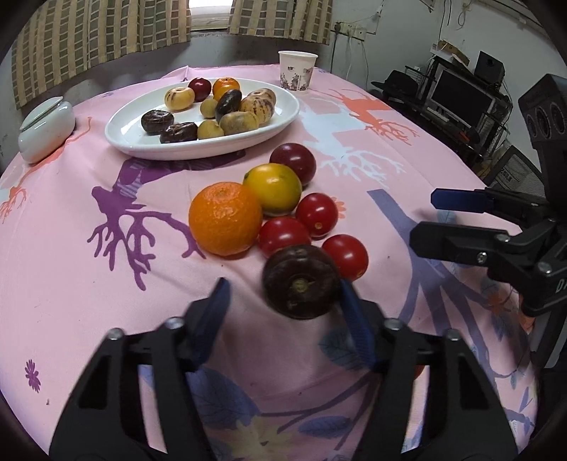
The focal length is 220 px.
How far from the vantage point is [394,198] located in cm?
19.7

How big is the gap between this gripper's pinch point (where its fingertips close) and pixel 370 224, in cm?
9.1

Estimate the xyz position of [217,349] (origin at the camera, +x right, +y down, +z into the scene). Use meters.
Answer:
(-0.035, 0.067, 0.100)

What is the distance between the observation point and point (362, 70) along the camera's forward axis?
99.8cm

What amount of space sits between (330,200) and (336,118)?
21.2cm

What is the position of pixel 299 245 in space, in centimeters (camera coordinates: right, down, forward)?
(0.9, 1.1, 11.5)

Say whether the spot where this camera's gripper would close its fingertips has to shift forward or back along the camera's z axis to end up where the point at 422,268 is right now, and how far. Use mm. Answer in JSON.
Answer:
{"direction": "forward", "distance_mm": 19}

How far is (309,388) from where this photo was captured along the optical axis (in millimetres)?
91

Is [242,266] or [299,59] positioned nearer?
[242,266]

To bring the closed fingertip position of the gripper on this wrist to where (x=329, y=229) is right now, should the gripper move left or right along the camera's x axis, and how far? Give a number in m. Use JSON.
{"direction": "right", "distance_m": 0.031}

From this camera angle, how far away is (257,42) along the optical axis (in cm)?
73.8

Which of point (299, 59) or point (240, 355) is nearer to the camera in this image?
point (240, 355)

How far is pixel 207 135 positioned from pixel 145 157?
0.064 m

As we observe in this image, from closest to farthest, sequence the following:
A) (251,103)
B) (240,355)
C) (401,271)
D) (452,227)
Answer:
(452,227) → (240,355) → (401,271) → (251,103)

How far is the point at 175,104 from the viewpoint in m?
0.249

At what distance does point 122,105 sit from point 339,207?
408mm

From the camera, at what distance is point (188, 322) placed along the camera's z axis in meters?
0.076

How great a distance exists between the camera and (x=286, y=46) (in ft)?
2.605

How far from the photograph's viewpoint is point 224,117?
19.6 cm

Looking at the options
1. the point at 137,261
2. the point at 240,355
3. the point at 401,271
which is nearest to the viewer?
the point at 240,355

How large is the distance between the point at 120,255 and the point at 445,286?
0.253 metres

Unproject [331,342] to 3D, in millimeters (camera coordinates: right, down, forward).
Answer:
(28, 67, 110)

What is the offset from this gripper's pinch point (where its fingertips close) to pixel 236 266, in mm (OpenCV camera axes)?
(-29, -9, 1)

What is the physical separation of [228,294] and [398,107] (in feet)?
4.294

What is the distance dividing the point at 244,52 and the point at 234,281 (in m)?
1.051

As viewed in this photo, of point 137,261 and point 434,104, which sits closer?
point 137,261

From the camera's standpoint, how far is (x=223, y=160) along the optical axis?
0.202 m
